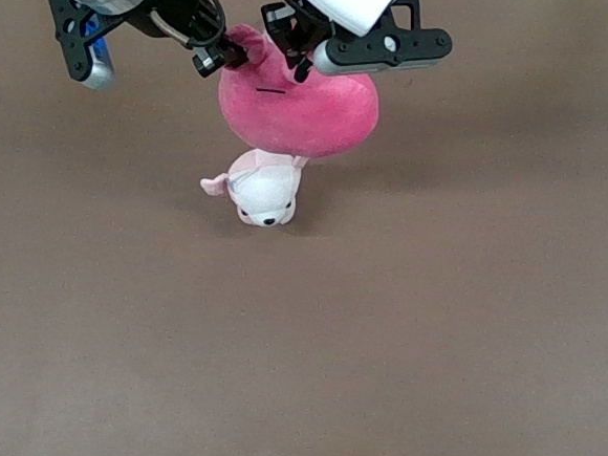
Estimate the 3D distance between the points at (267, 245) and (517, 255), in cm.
39.2
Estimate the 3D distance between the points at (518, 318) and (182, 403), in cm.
51.7
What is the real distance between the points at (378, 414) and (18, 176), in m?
0.70
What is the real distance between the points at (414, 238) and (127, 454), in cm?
53.1
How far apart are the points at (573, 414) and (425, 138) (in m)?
0.48
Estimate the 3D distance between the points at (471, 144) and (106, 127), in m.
0.62
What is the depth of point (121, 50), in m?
1.23
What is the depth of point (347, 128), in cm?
79.1
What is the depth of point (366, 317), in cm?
105.8
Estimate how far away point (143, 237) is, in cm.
111.1
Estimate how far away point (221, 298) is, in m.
1.07
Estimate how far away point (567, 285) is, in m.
1.07
